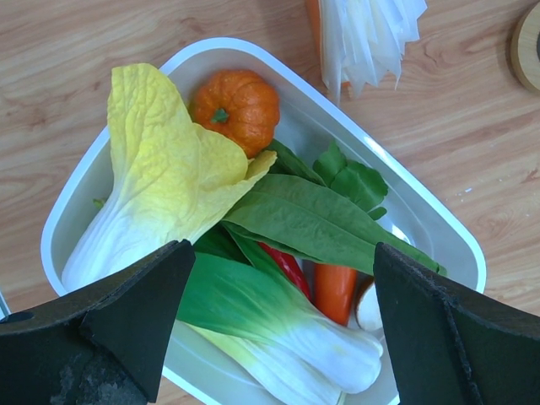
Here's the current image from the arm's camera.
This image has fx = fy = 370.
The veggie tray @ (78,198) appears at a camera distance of 0.317 meters.
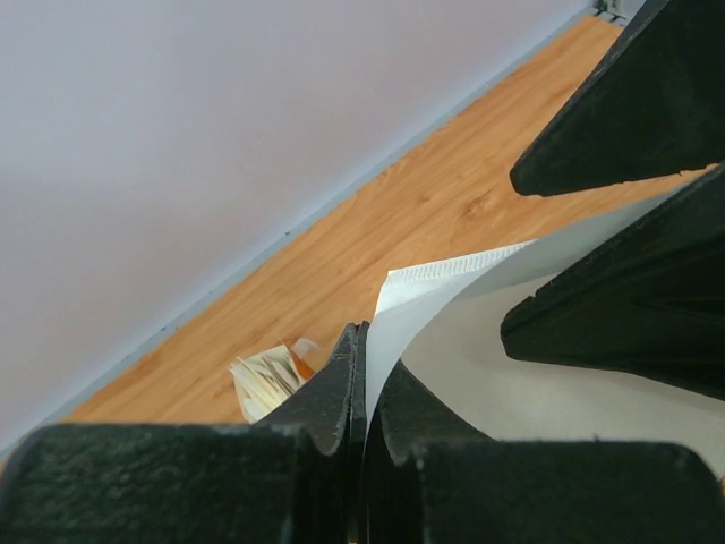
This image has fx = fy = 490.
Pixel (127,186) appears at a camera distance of 0.562 meters.
